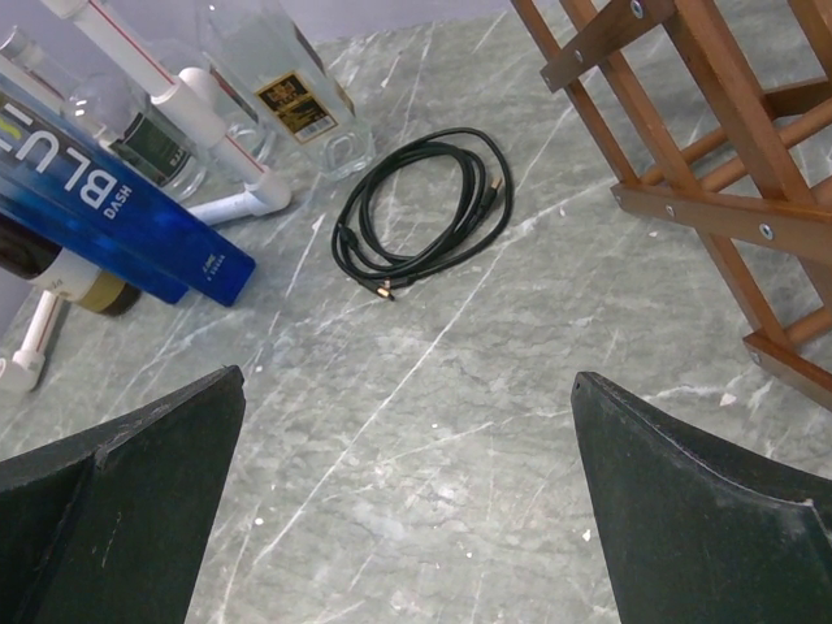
How far does the bottle seen at (258, 51) sit to either side of the jaws? Answer in a sentence.
The lateral offset of the bottle seen at (258, 51) from the gripper fingertips is 139 millimetres left.
I'd like the distance from the camera to the bottle seen at (258, 51). Answer in a sentence.
The camera sees the bottle seen at (258, 51) at a depth of 473 millimetres.
